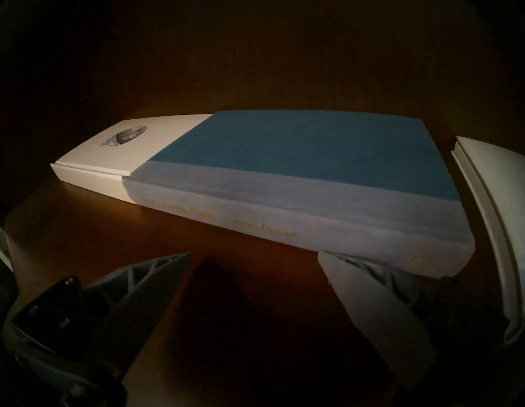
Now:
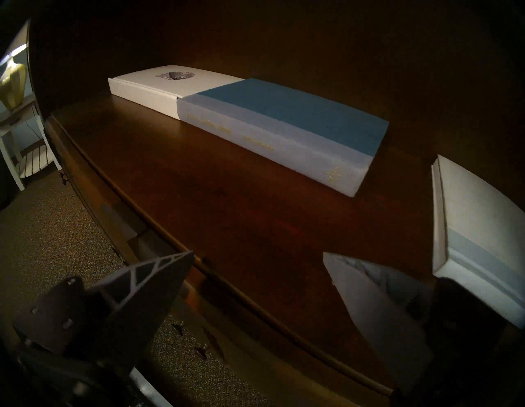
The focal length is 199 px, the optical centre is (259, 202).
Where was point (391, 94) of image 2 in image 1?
[372, 76]
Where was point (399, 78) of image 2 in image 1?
[377, 52]
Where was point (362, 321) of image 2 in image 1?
on the gripper
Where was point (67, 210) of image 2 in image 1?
hidden
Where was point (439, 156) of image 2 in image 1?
[458, 138]
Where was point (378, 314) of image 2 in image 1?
on the gripper
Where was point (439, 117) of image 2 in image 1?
[442, 87]
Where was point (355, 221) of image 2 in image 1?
hidden
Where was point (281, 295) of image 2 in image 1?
out of view
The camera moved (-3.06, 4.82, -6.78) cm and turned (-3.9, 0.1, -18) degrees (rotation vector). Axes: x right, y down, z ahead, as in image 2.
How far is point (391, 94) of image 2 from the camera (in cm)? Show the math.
Same point in image 1: (372, 76)
Lens distortion: too large to triangulate
Estimated depth ≈ 23.0 cm
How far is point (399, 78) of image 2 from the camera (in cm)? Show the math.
Same point in image 1: (377, 52)
Lens distortion: too large to triangulate
Estimated depth ≈ 21.3 cm
